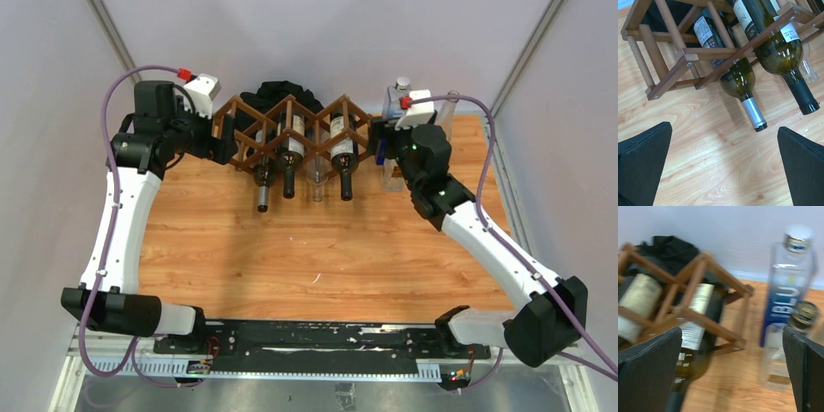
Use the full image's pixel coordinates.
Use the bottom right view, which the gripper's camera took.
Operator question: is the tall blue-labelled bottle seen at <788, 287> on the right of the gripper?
yep
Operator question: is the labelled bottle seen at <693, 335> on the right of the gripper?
nope
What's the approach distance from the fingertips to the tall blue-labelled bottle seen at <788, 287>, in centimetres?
11.7 centimetres
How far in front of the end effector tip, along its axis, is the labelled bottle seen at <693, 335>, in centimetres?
6.7 centimetres
